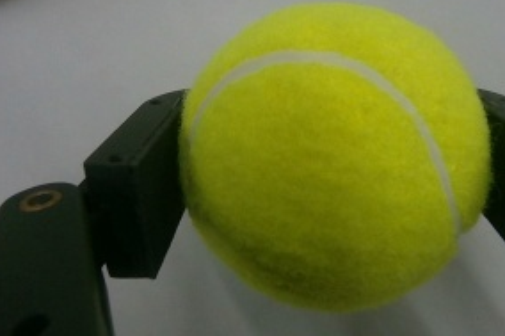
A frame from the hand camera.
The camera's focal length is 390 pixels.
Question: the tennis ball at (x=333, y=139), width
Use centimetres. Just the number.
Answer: 6.3

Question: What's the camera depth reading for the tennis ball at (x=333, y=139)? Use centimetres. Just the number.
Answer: 6.7

